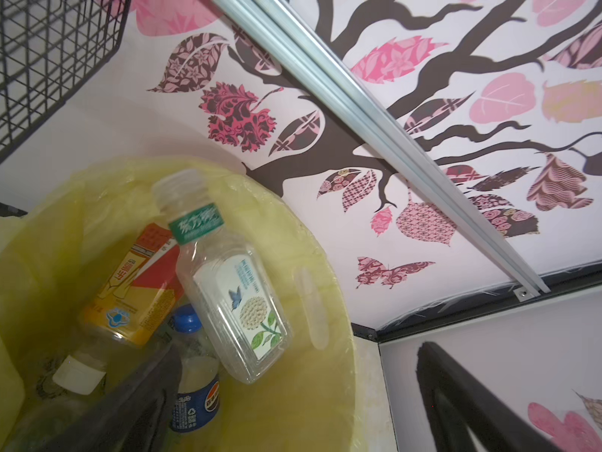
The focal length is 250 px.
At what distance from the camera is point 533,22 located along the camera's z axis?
0.21 meters

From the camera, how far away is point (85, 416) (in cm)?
6.3

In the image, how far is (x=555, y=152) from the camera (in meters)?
0.32

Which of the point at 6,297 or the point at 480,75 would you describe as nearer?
the point at 6,297

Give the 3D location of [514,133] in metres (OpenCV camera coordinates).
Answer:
(0.255, -0.104, 0.301)

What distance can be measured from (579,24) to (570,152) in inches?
6.57

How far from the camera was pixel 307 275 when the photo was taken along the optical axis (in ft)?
0.98

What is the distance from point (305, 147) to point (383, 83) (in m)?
0.11

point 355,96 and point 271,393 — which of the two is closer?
point 355,96

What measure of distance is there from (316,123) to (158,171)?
177 millimetres

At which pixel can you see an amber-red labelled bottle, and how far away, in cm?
(139, 281), 21.3 cm

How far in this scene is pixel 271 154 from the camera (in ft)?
1.06

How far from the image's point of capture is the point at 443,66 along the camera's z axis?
0.795 ft

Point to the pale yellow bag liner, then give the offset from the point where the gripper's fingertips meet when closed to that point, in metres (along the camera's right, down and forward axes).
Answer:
(29, 254), offset (-0.147, -0.032, 0.041)

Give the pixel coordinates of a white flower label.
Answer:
(229,289)

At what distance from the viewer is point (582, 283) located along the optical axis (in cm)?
54.3

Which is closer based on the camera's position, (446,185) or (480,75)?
(480,75)

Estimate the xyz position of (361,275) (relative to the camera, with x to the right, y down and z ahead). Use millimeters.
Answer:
(142, 107, 605)

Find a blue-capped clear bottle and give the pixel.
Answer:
(195, 394)

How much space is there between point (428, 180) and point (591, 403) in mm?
568

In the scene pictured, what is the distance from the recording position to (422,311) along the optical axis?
0.78 m
